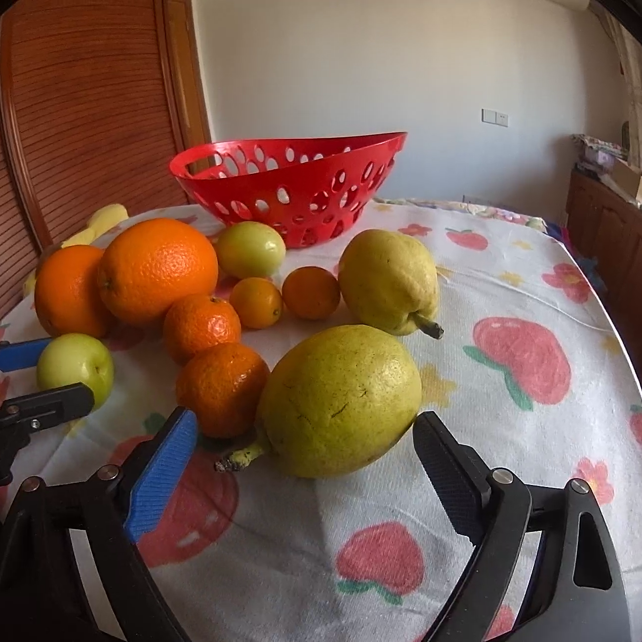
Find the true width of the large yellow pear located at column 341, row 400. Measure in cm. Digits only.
5
